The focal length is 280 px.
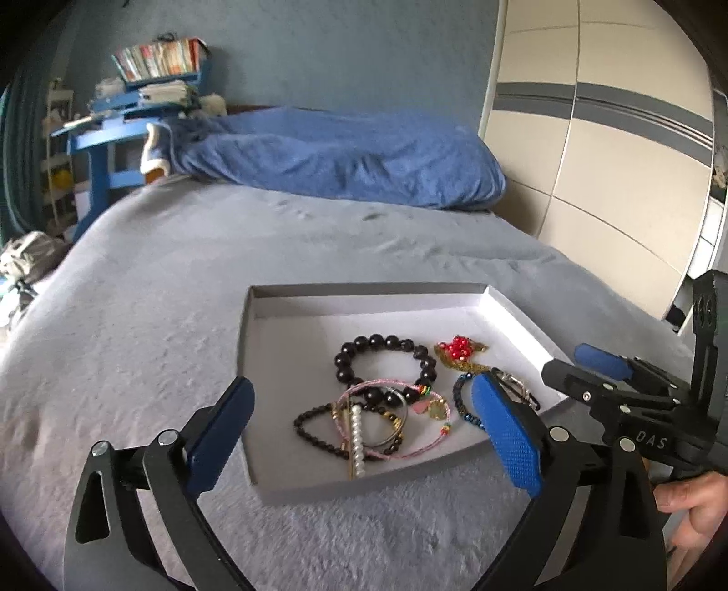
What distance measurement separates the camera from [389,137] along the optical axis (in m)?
0.995

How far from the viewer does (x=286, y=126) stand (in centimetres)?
95.6

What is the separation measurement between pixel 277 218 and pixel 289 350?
0.396 metres

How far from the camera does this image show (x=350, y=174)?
2.947 ft

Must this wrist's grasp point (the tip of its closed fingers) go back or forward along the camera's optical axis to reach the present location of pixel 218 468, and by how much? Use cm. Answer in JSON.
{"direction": "back", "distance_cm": 6.1}

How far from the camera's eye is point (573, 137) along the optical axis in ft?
3.319

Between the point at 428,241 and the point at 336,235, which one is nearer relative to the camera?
the point at 336,235

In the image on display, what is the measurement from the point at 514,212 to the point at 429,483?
71.24 inches

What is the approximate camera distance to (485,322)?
328 mm

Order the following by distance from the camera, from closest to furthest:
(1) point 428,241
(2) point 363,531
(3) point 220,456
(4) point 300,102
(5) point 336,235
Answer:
(3) point 220,456, (2) point 363,531, (5) point 336,235, (1) point 428,241, (4) point 300,102

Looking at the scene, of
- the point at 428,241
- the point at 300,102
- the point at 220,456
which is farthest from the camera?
the point at 300,102

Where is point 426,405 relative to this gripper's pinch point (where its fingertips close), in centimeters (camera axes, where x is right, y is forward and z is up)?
(4.8, 7.3, -4.6)

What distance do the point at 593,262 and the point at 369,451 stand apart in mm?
1466

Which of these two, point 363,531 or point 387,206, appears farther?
point 387,206

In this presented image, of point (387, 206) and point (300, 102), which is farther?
point (300, 102)

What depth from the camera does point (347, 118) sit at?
1026mm

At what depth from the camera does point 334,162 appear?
0.874m

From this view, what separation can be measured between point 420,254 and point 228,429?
1.537ft

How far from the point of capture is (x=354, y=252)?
0.458 meters

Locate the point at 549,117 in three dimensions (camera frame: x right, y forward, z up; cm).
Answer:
(110.5, 112.6, 109.1)

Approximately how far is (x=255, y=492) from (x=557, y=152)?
1.809 metres

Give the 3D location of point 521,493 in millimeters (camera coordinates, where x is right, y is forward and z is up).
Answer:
(112, 141, -137)

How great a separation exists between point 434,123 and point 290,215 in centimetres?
91.1

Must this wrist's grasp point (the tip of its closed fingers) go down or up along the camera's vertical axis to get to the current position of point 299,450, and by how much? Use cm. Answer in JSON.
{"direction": "down", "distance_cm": 6.1}

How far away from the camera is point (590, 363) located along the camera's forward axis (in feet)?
0.581

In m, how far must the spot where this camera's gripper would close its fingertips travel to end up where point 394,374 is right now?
0.110

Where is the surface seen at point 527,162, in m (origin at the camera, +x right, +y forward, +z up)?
(1.018, 1.386, 0.864)
